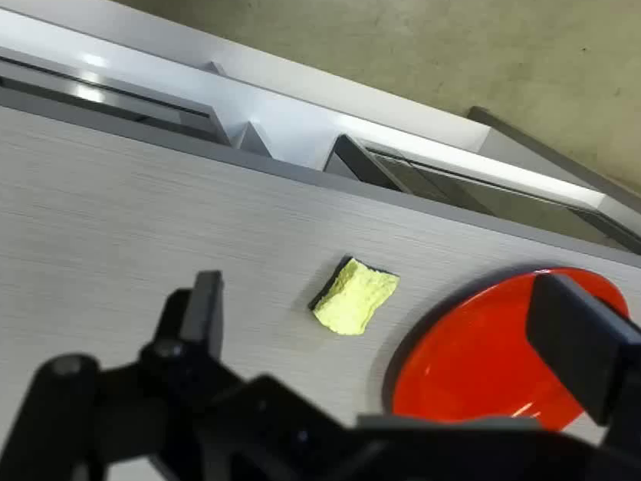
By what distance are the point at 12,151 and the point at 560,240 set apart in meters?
0.475

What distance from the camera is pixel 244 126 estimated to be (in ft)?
2.719

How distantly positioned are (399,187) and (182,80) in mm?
351

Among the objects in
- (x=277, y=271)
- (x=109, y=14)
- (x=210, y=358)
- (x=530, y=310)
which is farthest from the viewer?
(x=109, y=14)

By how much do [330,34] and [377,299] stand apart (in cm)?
95.9

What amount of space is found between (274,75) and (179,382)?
45.58 inches

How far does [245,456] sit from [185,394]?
0.059 ft

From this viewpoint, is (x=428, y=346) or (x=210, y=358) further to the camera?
(x=428, y=346)

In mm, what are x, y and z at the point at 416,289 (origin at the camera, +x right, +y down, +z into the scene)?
(85, 44, 519)

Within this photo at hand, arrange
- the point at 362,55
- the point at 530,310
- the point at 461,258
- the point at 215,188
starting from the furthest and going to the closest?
the point at 362,55, the point at 461,258, the point at 215,188, the point at 530,310

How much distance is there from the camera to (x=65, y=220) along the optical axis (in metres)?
0.389

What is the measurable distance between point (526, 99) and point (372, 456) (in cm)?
158.7

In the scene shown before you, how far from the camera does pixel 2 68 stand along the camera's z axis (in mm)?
606

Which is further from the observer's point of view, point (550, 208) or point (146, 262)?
point (550, 208)

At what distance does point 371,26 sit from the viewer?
1.302 meters

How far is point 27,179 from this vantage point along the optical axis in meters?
0.367

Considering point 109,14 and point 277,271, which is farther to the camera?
point 109,14

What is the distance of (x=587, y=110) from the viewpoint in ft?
5.256

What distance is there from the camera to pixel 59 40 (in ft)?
2.291

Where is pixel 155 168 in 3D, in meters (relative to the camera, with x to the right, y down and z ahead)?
(-0.118, -0.051, 0.391)

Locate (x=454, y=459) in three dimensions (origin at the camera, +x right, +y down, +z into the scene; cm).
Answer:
(2.1, 3.5, 9.2)

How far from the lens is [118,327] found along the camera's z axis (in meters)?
0.449

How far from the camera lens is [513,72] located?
4.821 ft
